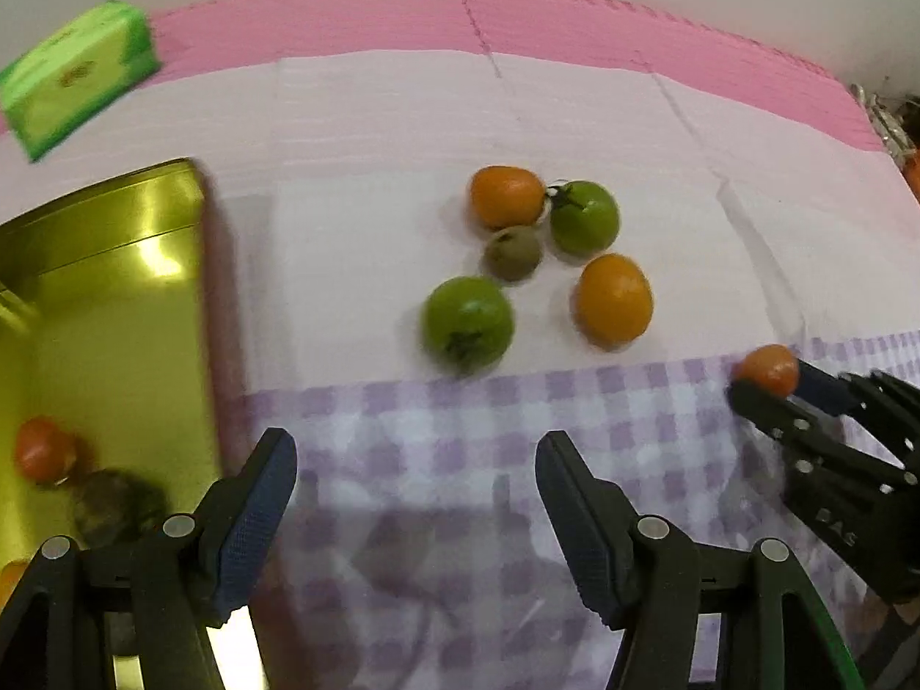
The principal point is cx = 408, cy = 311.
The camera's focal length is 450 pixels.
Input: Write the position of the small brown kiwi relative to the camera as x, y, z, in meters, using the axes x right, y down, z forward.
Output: (0.042, -0.026, 0.186)
